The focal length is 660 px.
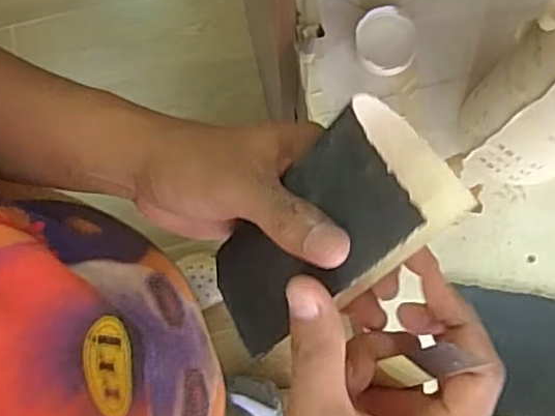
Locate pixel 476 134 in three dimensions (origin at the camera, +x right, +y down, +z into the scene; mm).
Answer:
(182, -69, 590)

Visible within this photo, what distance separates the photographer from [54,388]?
32.5 centimetres

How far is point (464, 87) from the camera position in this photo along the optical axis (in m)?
0.657

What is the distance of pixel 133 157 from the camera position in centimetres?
33.6

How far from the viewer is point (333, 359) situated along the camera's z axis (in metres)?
0.280

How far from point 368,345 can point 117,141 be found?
16.4 centimetres

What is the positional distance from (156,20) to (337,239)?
1.457 metres

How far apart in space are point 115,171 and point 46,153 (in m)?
0.042

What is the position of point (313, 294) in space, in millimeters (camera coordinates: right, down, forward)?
(15, 34, 275)

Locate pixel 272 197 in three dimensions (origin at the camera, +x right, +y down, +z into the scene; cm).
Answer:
(-0.2, -0.6, 29.4)

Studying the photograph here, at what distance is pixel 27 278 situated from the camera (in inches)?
12.66

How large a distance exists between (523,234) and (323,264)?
1.393 feet

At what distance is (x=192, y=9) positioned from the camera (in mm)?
1595

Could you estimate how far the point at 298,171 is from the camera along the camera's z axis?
308 mm

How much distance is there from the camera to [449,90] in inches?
25.88

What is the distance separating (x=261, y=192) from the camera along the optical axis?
296 mm
